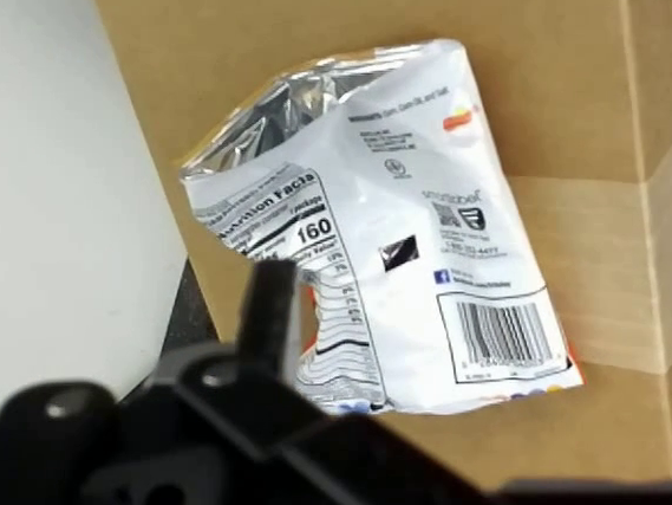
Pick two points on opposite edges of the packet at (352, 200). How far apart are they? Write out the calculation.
Real size ≈ 13.6 cm
Endpoints: (305, 66), (428, 411)
Apparent size = √((428 - 305)² + (411 - 66)²) = 366 px
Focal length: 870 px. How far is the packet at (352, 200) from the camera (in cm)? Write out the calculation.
Depth = focal length · real size / apparent size = 870 · 13.6 / 366 = 32.3 cm
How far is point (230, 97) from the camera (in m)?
0.34
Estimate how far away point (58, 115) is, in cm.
75.9
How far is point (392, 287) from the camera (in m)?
0.30
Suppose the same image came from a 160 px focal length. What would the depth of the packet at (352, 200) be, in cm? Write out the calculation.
Depth = focal length · real size / apparent size = 160 · 13.6 / 366 = 5.9 cm
